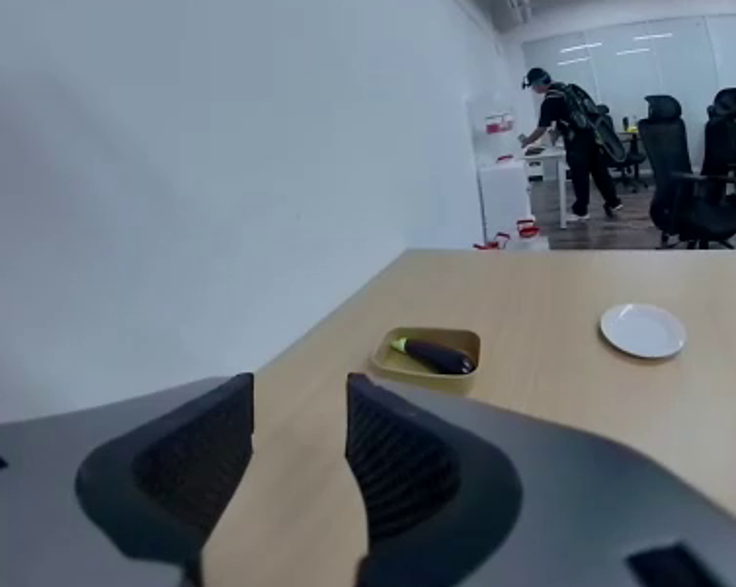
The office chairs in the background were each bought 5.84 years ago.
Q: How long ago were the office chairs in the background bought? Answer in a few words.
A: 5.84 years ago
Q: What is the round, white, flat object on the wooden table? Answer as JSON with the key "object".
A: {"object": "plate"}
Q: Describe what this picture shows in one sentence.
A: A gripper's two dark fingers reach over a light wooden table holding an eggplant in a shallow tan tray and a white plate, while a person in dark clothes leans over a desk in the office behind.
Q: Depth reading at the tray at pixel <395, 357>? In centimeters, please. Number only.
A: 53.2
Q: does pixel <81, 26> sit closer to the lens than pixel <467, 168> does
(Y/N)
A: Y
Q: If you measured straight from the eggplant at pixel <436, 353> to the tray at pixel <395, 357> with a ruler, what would you get? In centimeters, please. Number only.
A: 7.8
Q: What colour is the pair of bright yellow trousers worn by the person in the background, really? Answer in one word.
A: Black
